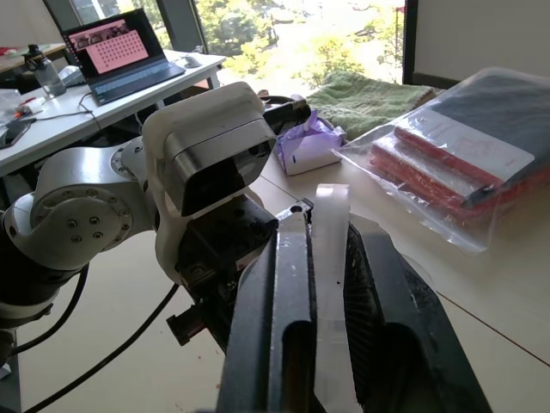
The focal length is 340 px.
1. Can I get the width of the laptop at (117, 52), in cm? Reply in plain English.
Side to side, the width of the laptop at (117, 52) is about 24.3 cm.
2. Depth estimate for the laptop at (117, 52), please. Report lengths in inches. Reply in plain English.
Looking through the camera, the laptop at (117, 52) is about 40.2 in away.
